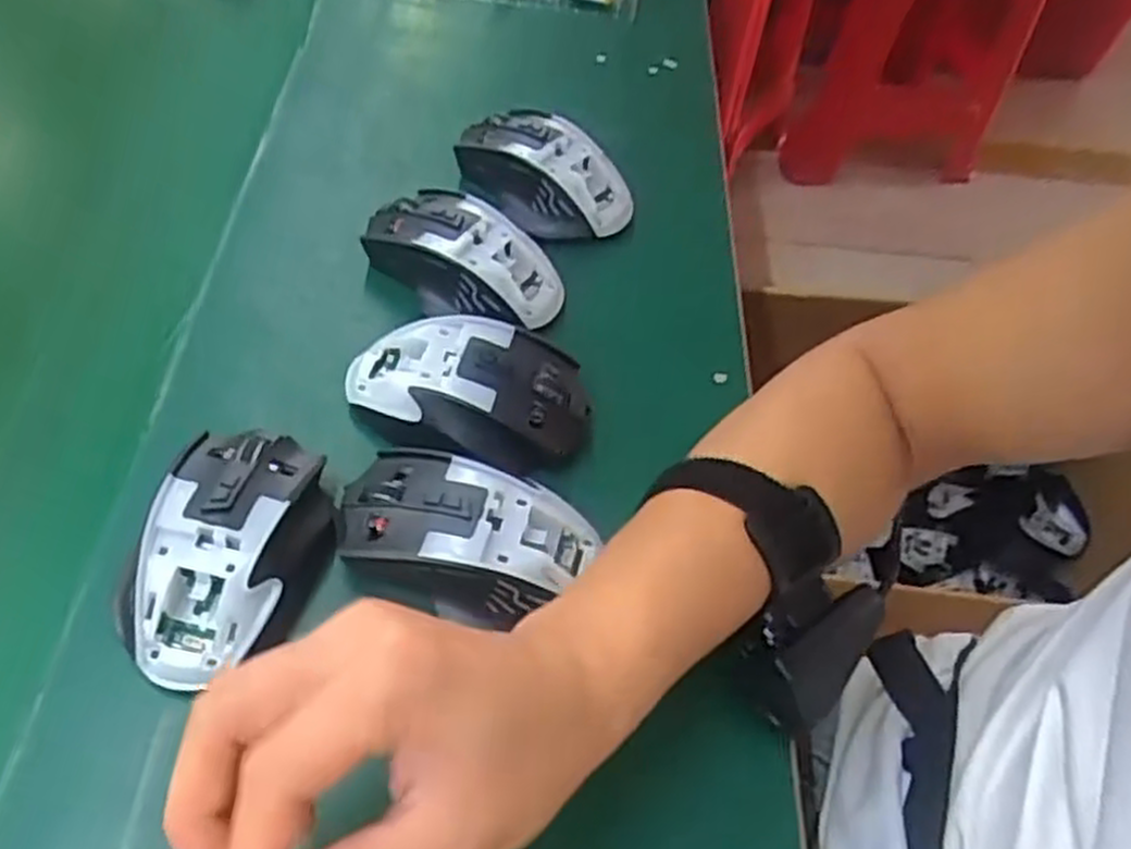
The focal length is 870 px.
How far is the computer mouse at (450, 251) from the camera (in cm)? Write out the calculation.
Endpoints: (391, 202), (543, 328)
Real size ~ 10.9 cm
Size in the image = sqrt((543 - 391)**2 + (328 - 202)**2) = 197 px
Depth = focal length * real size / size in the image = 870 * 10.9 / 197 = 48.1 cm
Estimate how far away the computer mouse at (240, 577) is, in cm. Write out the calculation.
Endpoints: (204, 432), (204, 688)
Real size ~ 10.8 cm
Size in the image = 688 - 432 = 256 px
Depth = focal length * real size / size in the image = 870 * 10.8 / 256 = 36.7 cm
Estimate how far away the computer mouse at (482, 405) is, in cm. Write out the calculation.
Endpoints: (347, 368), (591, 427)
Real size ~ 12.1 cm
Size in the image = sqrt((591 - 347)**2 + (427 - 368)**2) = 251 px
Depth = focal length * real size / size in the image = 870 * 12.1 / 251 = 41.9 cm
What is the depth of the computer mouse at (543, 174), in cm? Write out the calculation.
Endpoints: (472, 123), (626, 227)
Real size ~ 11.2 cm
Size in the image = sqrt((626 - 472)**2 + (227 - 123)**2) = 186 px
Depth = focal length * real size / size in the image = 870 * 11.2 / 186 = 52.4 cm
